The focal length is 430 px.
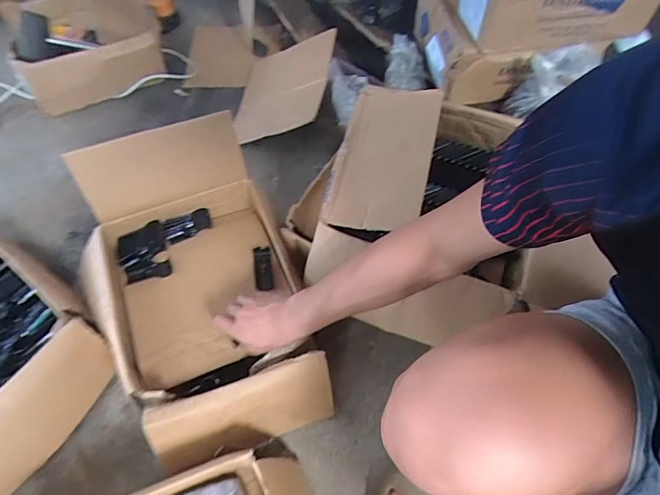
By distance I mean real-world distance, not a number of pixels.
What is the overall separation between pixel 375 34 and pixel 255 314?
2.464 ft

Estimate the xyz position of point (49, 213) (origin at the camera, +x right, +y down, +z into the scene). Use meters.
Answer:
(-0.620, -0.075, 0.953)

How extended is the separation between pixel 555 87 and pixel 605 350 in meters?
0.552

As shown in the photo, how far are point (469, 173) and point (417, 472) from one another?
54.6 cm

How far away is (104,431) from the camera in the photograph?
0.692 m

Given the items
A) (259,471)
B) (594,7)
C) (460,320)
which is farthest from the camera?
(594,7)

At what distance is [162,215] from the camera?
0.789m

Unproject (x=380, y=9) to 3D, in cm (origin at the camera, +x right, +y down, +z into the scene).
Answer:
(11.3, -52.9, 95.7)

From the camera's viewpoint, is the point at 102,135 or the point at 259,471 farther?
the point at 102,135

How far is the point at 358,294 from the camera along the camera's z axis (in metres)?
0.523

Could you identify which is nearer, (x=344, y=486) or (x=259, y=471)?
(x=259, y=471)

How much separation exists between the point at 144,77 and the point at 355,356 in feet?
3.003

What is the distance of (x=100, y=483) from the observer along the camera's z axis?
2.099 ft

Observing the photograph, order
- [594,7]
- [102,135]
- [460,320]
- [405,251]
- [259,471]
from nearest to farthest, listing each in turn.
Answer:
[405,251] < [259,471] < [460,320] < [594,7] < [102,135]

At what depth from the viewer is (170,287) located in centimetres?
74.8

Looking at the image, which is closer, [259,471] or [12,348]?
[259,471]

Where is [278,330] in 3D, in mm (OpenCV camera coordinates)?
(-70, 114, 587)

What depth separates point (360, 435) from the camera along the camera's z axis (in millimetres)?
689

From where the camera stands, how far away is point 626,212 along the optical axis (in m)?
0.259

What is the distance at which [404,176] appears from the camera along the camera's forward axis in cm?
66.4

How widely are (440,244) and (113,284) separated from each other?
20.81 inches

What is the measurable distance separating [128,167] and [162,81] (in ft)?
1.818

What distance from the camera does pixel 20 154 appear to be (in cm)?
106.6
